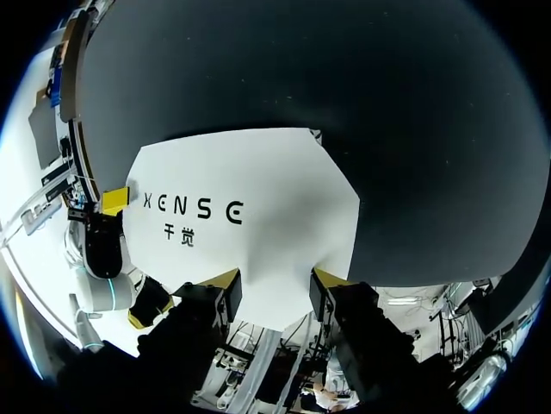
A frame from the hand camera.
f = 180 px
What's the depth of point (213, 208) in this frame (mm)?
129 millimeters.
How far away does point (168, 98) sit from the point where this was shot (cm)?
16.5 centimeters.
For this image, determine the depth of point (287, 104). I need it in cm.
13.6 centimeters.
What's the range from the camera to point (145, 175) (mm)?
159 millimeters.
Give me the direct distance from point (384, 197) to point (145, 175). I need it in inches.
9.6 inches.
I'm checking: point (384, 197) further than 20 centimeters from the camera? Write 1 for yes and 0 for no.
0
